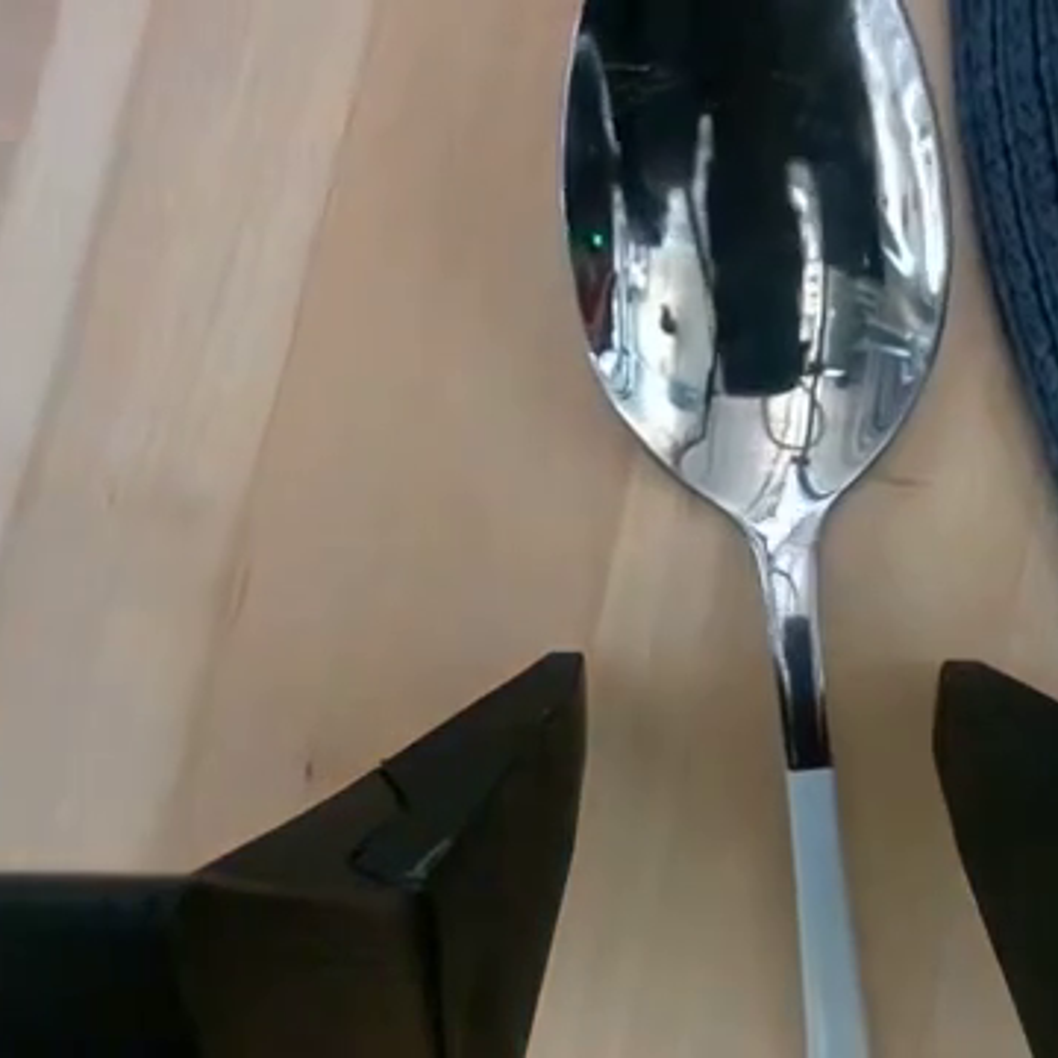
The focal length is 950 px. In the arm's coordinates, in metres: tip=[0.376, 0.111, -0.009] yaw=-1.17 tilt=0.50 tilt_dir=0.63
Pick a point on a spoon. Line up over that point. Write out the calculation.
Spoon: at (759, 265)
Going straight down, the gripper lands at: (748, 701)
Offset right in the image ≈ 0.003 m
Offset up in the image ≈ 0.050 m
Image right, in the arm's axes = (cos(yaw), sin(yaw)) = (cos(-1.17), sin(-1.17)) = (0.390, -0.921)
Image up, in the arm's axes = (-sin(yaw), cos(yaw)) = (0.921, 0.390)
Move = offset right × image right + offset up × image up = 0.003 × (0.390, -0.921) + 0.050 × (0.921, 0.390) = (0.047, 0.017) m
Goal = tip + move = (0.376, 0.111) + (0.047, 0.017) = (0.423, 0.128) m
Length of the move = √(0.047² + 0.017²) = 0.050 m
Lined up before the move (within 0.02 m)? 0.050 ≥ 0.02, so no
